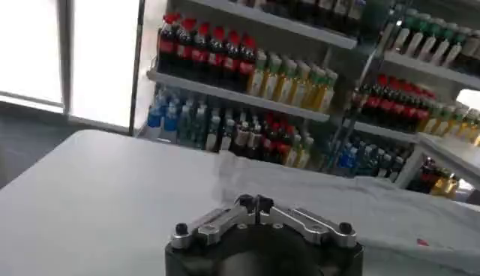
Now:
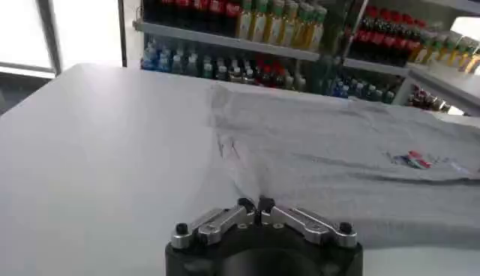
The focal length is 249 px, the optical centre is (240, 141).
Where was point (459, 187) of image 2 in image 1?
out of view
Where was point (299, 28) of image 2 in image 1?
[310, 89]
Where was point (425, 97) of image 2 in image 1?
[435, 165]
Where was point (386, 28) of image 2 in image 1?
[395, 96]
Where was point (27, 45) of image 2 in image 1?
[42, 80]
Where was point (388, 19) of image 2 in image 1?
[396, 88]
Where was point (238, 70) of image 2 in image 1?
[246, 124]
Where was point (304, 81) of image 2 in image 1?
[311, 140]
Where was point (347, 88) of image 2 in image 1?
[355, 150]
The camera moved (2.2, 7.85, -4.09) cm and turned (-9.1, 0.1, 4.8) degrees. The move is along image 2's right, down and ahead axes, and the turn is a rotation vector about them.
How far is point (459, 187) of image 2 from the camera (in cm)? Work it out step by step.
Match in image 1: out of view, so can't triangulate
Depth by eye ≈ 34.1 cm
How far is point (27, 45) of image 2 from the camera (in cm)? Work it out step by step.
Match in image 1: (42, 80)
Lens distortion: small
Corrected for the turn = (42, 80) rotated by (9.1, -0.1, -4.8) degrees = (25, 54)
Parallax in y = 54 − 45 = 9 px, too small to triangulate
Depth by eye ≈ 164.8 cm
